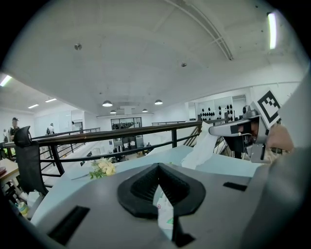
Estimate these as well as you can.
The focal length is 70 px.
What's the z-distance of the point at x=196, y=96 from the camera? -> It's about 339 centimeters away.
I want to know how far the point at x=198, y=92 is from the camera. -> 316 centimeters from the camera.
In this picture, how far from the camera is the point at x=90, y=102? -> Its depth is about 350 centimeters.
